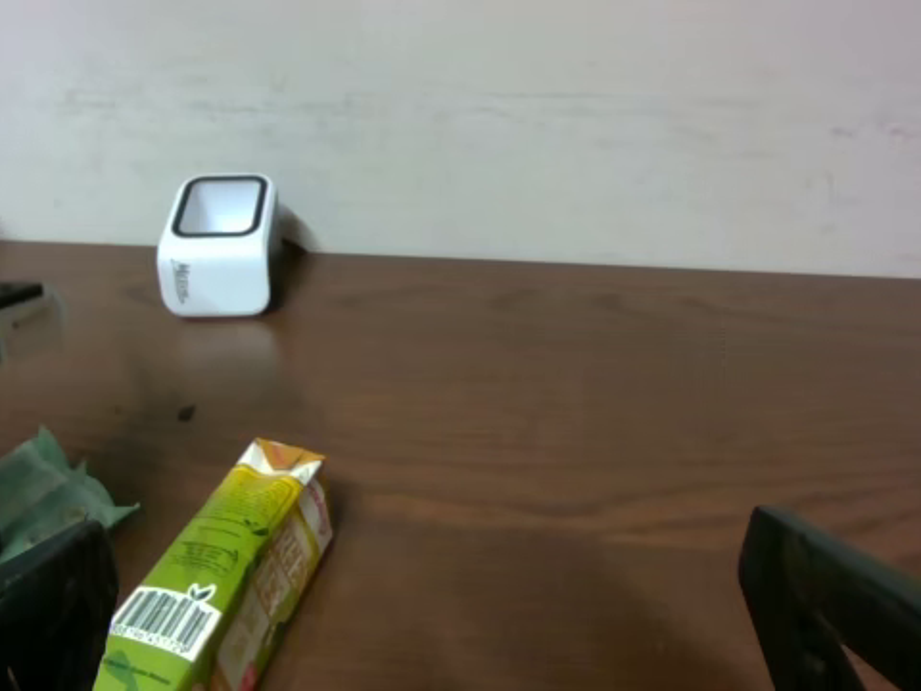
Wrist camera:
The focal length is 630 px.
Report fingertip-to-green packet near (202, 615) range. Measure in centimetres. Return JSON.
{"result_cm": 14.8}
